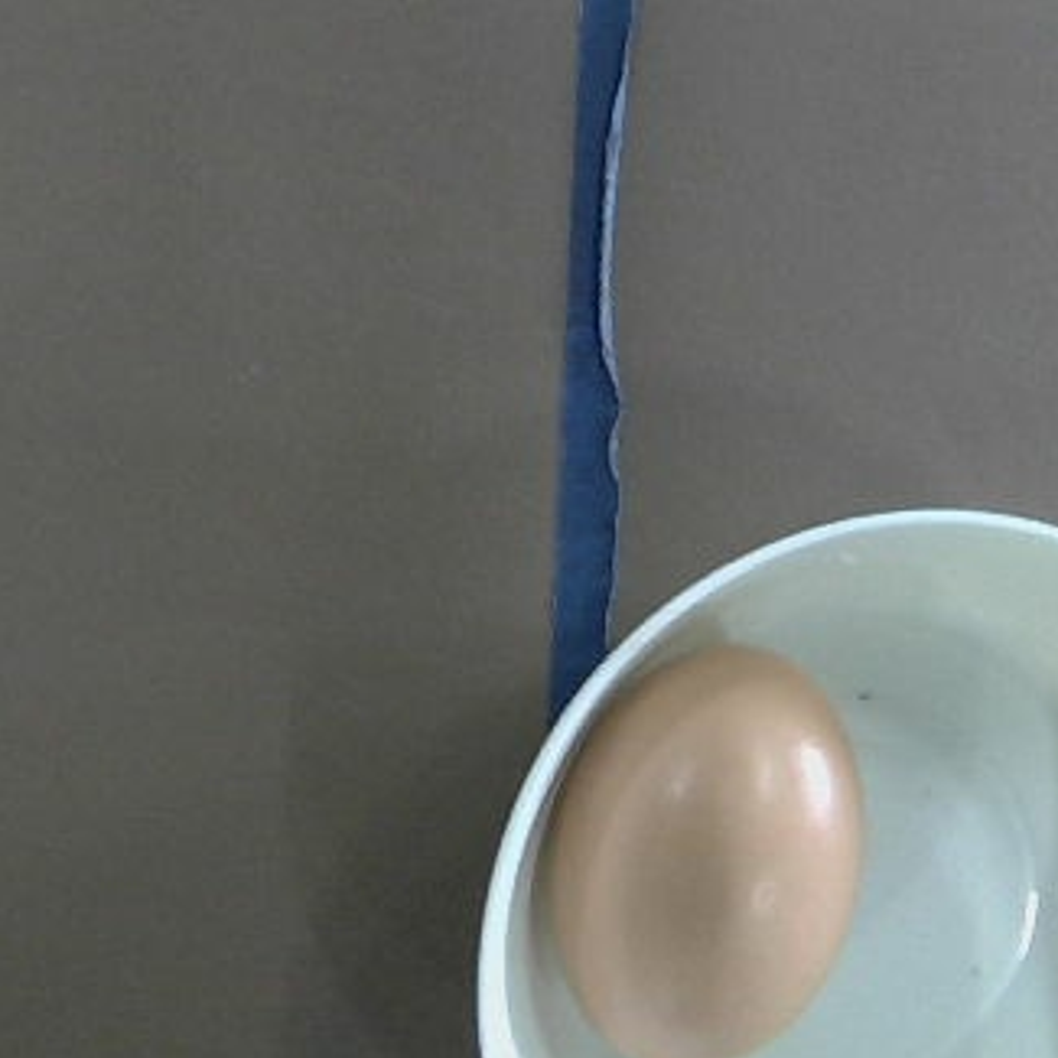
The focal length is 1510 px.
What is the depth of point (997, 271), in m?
0.255
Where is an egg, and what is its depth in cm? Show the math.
Pixel: (701, 864)
Edges: (545, 859), (861, 859)
Size in the image = 861 - 545 = 316 px
Real size ≈ 4.4 cm
Depth = focal length × real size / size in the image = 1510 × 4.4 / 316 = 21.0 cm
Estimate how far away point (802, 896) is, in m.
0.204
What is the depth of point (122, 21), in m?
0.246
